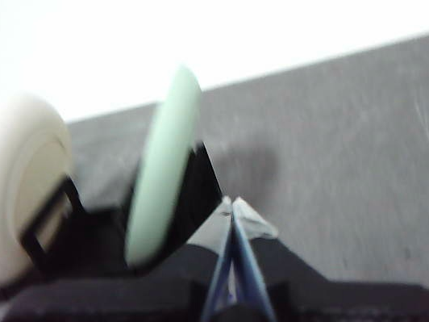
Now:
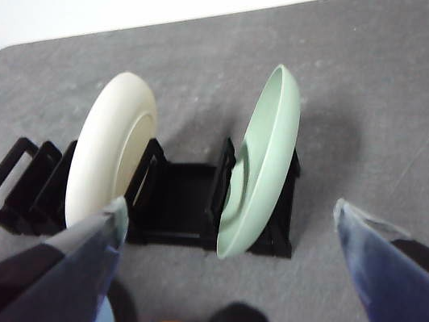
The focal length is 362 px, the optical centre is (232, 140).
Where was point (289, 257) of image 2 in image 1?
hidden
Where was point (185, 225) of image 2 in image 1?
[97, 263]
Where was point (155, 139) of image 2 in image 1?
[67, 175]
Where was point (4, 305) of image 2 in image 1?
on the gripper
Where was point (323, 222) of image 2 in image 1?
hidden
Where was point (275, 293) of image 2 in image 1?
hidden
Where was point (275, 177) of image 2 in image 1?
[171, 132]
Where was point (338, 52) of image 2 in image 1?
[253, 110]
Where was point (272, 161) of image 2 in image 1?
[167, 115]
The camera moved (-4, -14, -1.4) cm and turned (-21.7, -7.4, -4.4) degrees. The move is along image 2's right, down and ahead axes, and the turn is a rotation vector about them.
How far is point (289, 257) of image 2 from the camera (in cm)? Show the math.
In image 1: hidden, so can't triangulate
Depth by eye ≈ 39.0 cm
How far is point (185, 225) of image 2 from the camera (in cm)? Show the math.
In image 1: (97, 263)
Lens distortion: small
With the camera's turn undone = (97, 263) rotated by (21.7, 7.4, 4.4) degrees = (150, 112)
Parallax in y = 112 − 225 = -113 px
Pixels from centre = 112 − 140 = -28 px
Depth = (focal length × move down − pixels from centre × move ahead) ÷ parallax = (362 × (-14) − (-28) × (-1.4)) ÷ (-113) = (-5068 − 39.2) ÷ (-113) = -5107.2 ÷ (-113) = 45.2 cm
